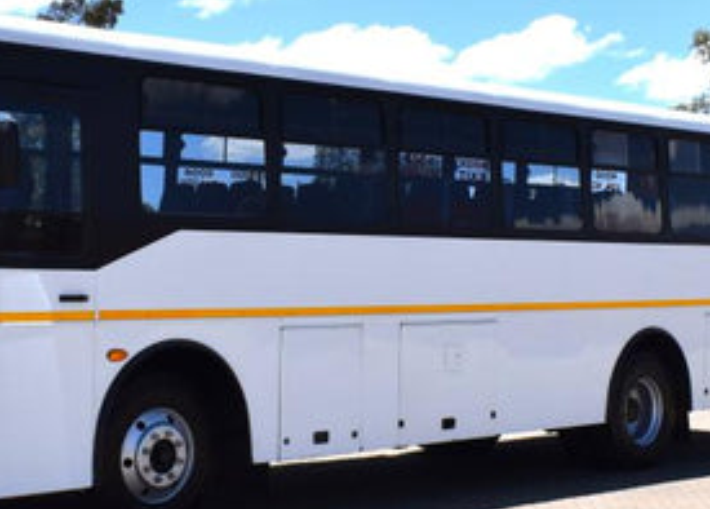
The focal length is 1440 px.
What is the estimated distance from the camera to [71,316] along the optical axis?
870 centimetres

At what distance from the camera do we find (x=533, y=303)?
40.2 ft

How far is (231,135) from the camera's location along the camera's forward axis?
32.2 feet

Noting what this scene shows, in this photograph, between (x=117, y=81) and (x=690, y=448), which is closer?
(x=117, y=81)

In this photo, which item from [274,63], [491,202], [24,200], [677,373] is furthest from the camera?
[677,373]

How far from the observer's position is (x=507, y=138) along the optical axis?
12176 millimetres

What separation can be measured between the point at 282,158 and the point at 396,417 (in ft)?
7.25

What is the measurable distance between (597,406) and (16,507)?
5293 mm

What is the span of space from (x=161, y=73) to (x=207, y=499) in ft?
11.6

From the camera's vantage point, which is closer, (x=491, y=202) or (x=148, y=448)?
(x=148, y=448)

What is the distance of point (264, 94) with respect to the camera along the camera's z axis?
10.1 metres

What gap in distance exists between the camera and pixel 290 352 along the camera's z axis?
10.1 metres

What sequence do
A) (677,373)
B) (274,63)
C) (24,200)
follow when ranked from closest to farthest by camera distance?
1. (24,200)
2. (274,63)
3. (677,373)

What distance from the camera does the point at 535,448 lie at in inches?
609

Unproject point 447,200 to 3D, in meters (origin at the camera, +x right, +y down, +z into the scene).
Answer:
(0.74, -0.43, 11.52)

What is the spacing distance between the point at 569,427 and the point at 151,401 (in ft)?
16.5

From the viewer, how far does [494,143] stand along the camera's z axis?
12052mm

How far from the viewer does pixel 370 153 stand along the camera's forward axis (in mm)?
10872

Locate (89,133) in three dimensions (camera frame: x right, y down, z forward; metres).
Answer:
(-1.67, -0.76, 8.94)

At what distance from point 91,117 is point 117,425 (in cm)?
194

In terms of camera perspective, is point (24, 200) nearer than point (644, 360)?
Yes

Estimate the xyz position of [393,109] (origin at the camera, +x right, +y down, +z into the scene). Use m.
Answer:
(0.29, -1.12, 11.10)

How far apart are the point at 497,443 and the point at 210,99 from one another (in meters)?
7.19
